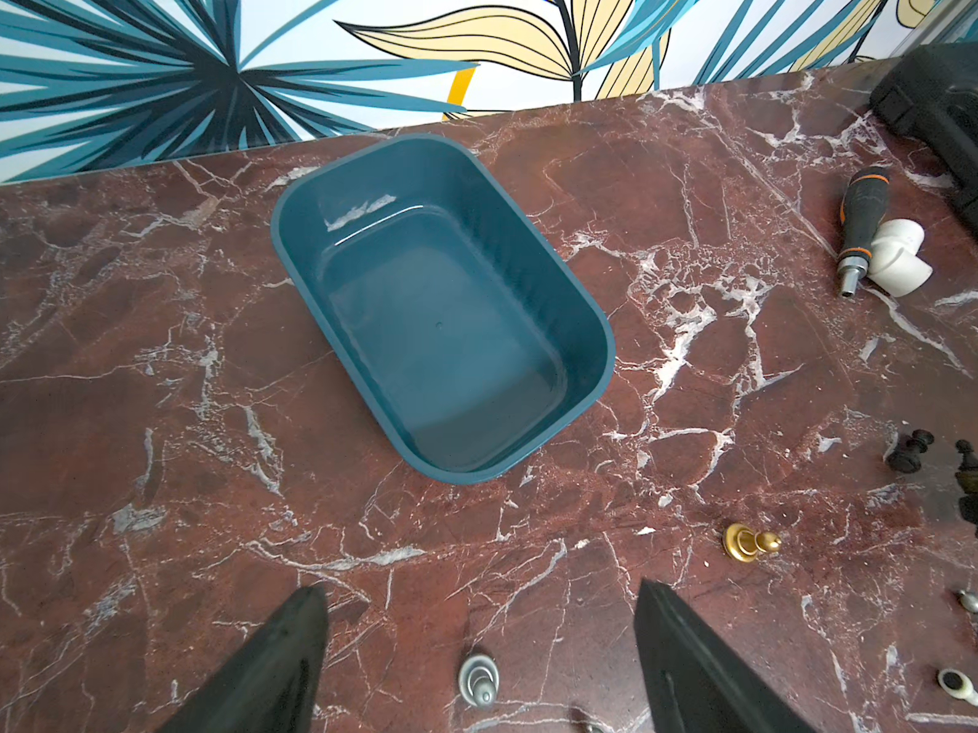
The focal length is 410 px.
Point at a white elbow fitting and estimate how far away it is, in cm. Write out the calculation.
Location: (898, 270)
Edges: (896, 296), (908, 219)
Span in pixels = √((908 - 896)² + (296 - 219)²) = 78 px
Actual span ≈ 7.1 cm
Distance = focal length · actual span / span in pixels = 410 · 7.1 / 78 = 37.3 cm
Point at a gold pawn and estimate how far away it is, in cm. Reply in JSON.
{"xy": [746, 544], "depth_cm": 29.3}
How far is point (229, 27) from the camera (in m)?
0.328
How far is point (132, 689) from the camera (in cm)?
23.7
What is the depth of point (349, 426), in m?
0.304
